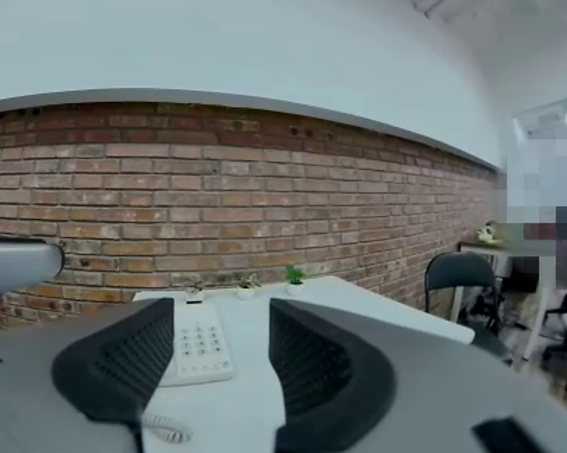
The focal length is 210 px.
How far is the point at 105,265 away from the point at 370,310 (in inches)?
33.89

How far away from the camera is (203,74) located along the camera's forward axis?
1.720 ft

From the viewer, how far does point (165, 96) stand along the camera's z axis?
52.3 cm

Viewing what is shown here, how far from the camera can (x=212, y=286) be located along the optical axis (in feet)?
2.391

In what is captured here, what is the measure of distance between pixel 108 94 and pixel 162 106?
0.668 ft

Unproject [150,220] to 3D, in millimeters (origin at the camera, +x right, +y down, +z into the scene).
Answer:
(-442, -9, 613)

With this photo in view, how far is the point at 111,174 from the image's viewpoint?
1.759 ft

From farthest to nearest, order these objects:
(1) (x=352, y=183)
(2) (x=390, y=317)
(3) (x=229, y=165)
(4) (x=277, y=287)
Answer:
(1) (x=352, y=183) > (4) (x=277, y=287) > (3) (x=229, y=165) > (2) (x=390, y=317)

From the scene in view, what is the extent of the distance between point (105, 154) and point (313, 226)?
851mm

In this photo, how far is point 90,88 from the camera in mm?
365

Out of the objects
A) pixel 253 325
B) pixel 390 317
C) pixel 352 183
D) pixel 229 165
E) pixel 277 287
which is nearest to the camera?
pixel 253 325

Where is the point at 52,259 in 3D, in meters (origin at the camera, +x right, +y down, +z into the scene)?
(-0.205, 0.041, 0.120)

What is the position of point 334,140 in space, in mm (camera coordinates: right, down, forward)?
(244, -382, 931)

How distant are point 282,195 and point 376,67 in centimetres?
80.2

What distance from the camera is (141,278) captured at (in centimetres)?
61.3

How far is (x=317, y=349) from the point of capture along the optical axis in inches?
2.95

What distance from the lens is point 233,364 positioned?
14.62 inches

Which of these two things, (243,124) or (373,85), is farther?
(373,85)

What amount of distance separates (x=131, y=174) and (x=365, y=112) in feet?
3.140

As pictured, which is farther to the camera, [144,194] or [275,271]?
[275,271]

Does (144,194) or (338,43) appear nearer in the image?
(144,194)

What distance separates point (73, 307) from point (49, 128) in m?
0.685

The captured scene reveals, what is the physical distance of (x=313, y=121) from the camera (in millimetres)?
876
